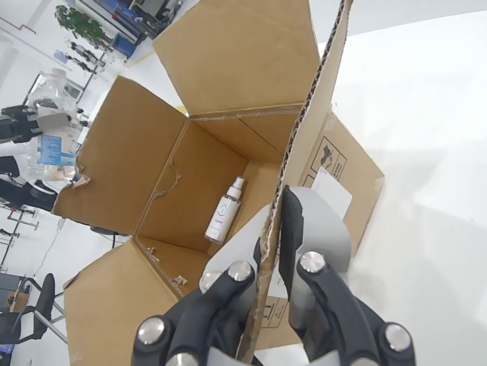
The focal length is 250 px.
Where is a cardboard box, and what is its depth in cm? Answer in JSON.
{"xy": [241, 61], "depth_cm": 25.1}
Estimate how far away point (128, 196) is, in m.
0.361
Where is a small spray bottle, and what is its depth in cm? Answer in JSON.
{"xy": [230, 201], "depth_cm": 45.4}
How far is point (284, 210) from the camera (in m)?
0.114
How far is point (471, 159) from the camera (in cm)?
27.2
